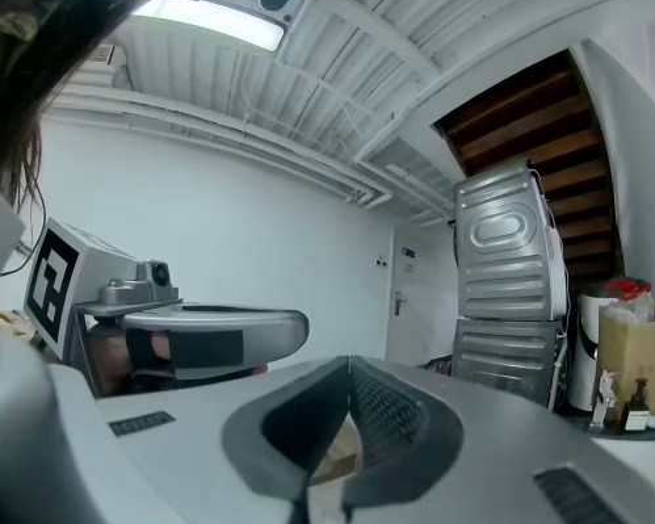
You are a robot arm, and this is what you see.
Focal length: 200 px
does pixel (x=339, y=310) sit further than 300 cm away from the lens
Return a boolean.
False
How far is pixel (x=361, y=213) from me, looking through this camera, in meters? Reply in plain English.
Seen from the camera, pixel (x=361, y=213) lies at a depth of 2.469 m.
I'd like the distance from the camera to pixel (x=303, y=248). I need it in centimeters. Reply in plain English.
Measured from the camera, pixel (x=303, y=248) is 209.4 cm away.
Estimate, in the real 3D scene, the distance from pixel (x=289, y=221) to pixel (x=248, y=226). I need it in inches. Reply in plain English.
As the crow flies, pixel (x=289, y=221) to pixel (x=248, y=226) is 16.4 in.
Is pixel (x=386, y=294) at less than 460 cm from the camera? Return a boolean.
True
